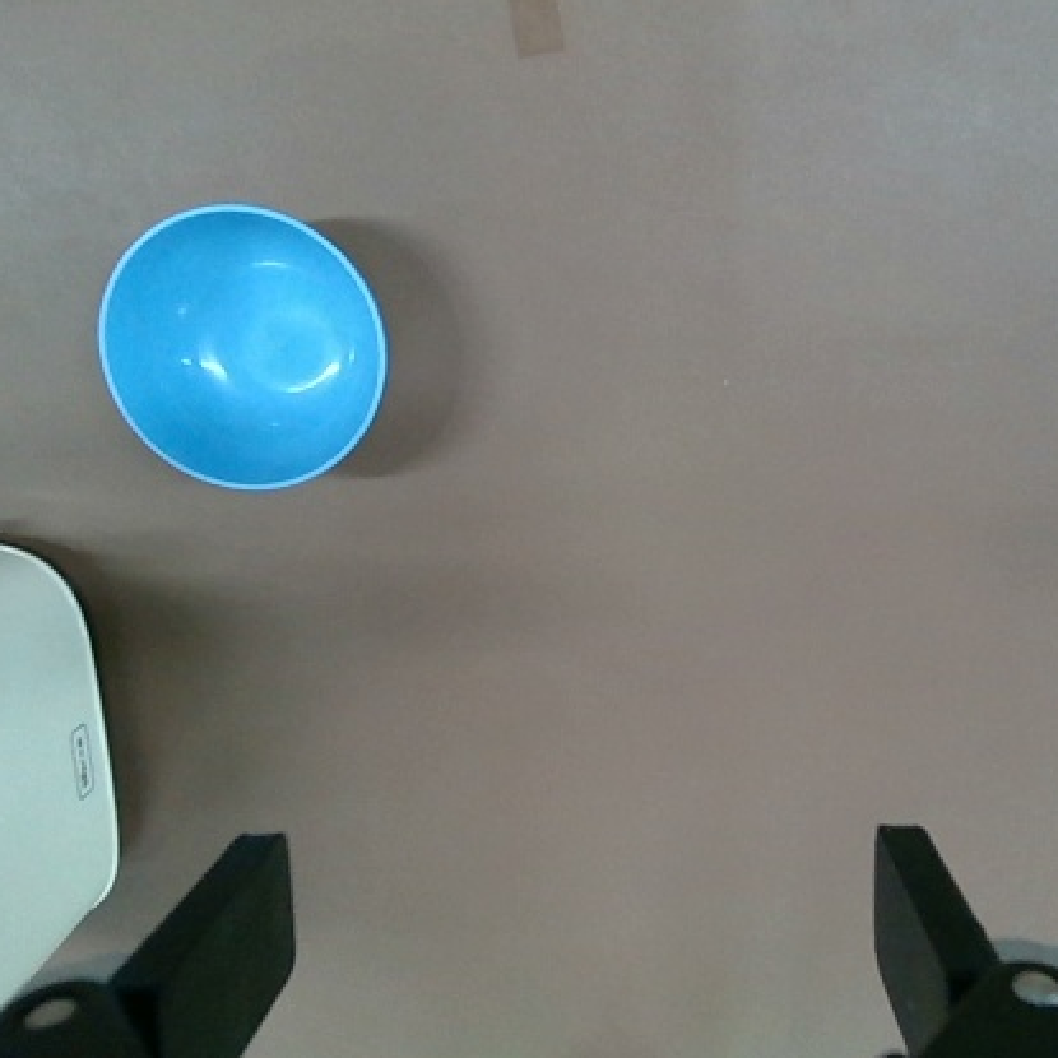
Check whether the width of the blue bowl at x=243, y=342 is under 7 centimeters. Answer: No
From where this photo was taken, how far away is the blue bowl at x=243, y=342 (cm)? Answer: 50.8 centimeters
